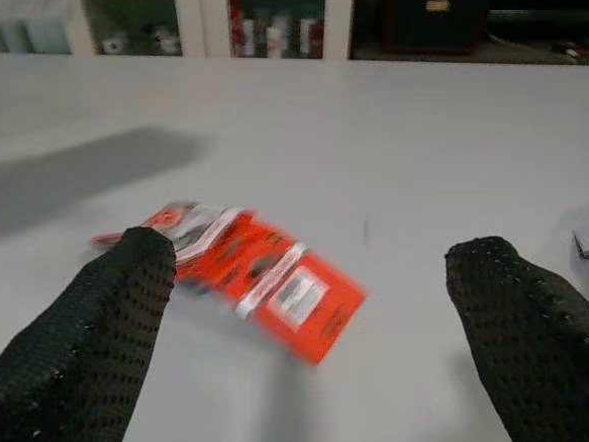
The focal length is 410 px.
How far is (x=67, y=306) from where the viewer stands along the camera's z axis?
6.5 cm

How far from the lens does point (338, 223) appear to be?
0.899 feet

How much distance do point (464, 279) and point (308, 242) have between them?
0.17m

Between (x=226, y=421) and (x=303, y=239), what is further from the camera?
(x=303, y=239)

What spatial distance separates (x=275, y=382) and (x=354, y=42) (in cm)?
98.0

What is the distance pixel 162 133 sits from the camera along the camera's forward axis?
1.304 feet

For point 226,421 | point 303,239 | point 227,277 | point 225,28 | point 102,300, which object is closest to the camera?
point 102,300

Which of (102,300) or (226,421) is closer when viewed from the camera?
(102,300)

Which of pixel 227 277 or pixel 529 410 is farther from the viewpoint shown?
pixel 227 277

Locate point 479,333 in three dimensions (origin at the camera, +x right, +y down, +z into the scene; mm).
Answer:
(39, 24, 87)

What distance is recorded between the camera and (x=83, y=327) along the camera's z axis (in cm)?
6.1

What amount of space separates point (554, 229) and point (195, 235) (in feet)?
0.76

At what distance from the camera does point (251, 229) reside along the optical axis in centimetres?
23.6

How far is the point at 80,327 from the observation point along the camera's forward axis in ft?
0.20

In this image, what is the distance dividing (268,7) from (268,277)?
0.92 metres

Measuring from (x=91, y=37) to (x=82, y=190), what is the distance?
2.789ft

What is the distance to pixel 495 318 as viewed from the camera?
0.08m

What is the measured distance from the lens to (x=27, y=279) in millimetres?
227

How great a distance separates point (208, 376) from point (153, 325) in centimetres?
10.4

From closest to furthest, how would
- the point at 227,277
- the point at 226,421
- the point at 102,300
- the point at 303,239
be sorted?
the point at 102,300 < the point at 226,421 < the point at 227,277 < the point at 303,239

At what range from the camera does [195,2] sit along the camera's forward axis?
913 millimetres

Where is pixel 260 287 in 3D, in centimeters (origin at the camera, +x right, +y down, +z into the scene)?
(-1.8, 3.4, 20.6)

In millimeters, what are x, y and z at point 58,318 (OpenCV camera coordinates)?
(-37, 15, 63)
